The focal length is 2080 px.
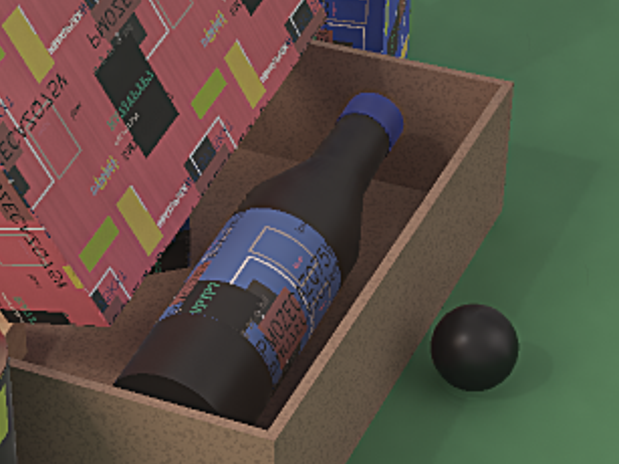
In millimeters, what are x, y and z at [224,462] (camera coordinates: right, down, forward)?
(-33, 91, 819)

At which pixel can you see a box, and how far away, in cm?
(81,59), 87.5 cm

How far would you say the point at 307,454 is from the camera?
2.786 feet

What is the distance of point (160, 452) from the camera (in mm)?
831

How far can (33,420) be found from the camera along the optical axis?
2.788 feet

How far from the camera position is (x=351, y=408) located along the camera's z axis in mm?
896

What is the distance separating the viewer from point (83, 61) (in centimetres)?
87.6

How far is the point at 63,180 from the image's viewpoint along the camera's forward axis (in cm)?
86.6

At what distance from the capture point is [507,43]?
4.002ft

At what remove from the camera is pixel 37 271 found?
0.883 meters

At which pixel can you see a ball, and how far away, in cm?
(474, 348), 92.6 cm
